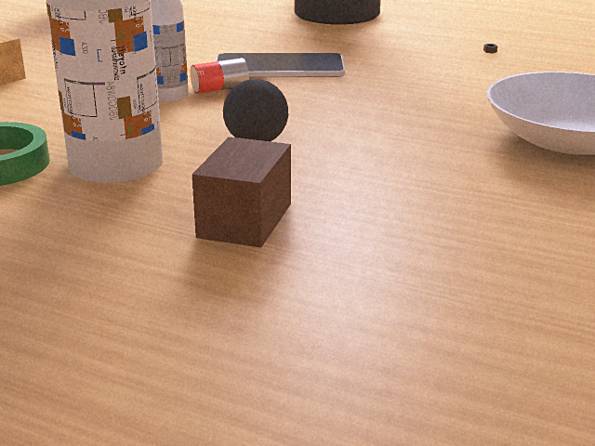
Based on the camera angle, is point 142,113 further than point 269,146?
Yes

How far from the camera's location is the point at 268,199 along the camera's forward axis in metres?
0.66

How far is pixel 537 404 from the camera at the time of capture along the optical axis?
0.50m

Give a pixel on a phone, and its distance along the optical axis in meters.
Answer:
[290,64], 1.052 meters

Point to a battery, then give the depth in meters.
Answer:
[218,75], 0.969 meters

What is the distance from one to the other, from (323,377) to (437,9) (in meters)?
0.94

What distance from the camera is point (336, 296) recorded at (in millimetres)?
600

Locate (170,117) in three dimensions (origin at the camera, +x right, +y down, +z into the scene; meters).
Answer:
(-0.136, -0.113, 0.912)

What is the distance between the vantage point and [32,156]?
0.77 meters

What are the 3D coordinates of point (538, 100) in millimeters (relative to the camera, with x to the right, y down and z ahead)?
(258, -131, 908)

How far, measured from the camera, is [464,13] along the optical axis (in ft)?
4.30

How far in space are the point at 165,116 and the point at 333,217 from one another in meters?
0.29

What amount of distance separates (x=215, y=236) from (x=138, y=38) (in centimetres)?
19.1

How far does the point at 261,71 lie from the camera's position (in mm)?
1030

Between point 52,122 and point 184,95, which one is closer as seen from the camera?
point 52,122

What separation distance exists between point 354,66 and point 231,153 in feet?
1.42

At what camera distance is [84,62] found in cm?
71.5

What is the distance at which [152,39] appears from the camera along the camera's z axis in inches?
29.40
